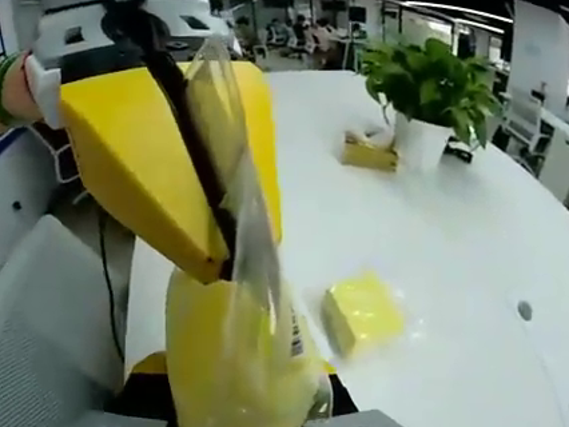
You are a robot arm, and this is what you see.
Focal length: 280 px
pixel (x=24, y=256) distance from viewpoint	21.0 cm.
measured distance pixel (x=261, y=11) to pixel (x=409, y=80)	549.6 cm.
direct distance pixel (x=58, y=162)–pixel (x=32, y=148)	40.0 cm.
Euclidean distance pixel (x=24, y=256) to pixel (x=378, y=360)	43.1 cm.
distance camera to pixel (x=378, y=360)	29.3 cm.
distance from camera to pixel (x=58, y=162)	133.5 cm.
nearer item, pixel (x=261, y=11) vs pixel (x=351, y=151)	Pixel (x=351, y=151).
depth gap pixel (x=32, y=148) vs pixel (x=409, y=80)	85.8 cm.
